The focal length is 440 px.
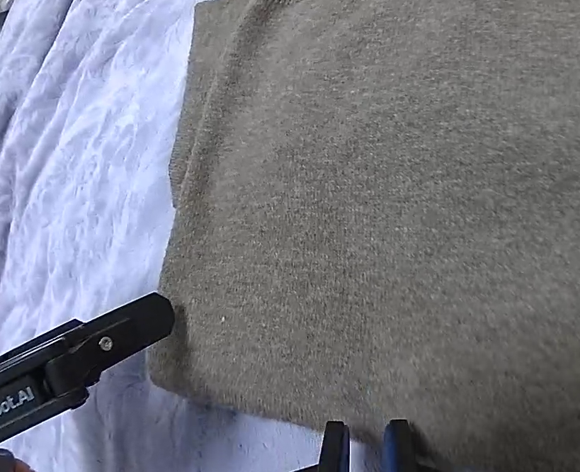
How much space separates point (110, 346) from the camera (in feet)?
0.531

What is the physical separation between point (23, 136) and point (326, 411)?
1.979 feet

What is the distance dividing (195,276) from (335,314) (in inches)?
3.13

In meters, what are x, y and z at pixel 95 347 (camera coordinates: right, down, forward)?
(-0.077, 0.039, 0.154)

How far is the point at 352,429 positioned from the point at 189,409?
98 millimetres

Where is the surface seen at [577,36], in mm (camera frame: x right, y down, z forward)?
(82, -67, 103)

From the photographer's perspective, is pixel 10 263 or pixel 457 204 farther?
pixel 10 263

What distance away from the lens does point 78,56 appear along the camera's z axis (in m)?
0.491

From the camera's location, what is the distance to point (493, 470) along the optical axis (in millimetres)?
98

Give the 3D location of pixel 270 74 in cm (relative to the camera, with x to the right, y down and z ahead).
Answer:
(-1.1, -7.9, 20.2)

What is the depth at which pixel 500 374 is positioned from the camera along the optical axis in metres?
0.103

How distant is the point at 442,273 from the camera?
4.93 inches

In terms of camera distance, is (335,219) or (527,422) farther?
(335,219)

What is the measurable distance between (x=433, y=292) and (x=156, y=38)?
0.999 feet

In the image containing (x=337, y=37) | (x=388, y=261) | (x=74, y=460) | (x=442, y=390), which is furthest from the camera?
(x=74, y=460)

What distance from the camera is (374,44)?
16.2cm

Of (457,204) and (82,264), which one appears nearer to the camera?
(457,204)

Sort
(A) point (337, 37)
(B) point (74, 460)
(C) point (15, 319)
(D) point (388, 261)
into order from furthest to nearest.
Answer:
(C) point (15, 319) > (B) point (74, 460) > (A) point (337, 37) > (D) point (388, 261)

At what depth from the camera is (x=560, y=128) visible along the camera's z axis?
0.343 feet

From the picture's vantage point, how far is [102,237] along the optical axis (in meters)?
0.290

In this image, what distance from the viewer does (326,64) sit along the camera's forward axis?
17.9 centimetres

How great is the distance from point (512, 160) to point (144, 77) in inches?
11.14

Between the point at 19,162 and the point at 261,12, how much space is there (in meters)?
0.484
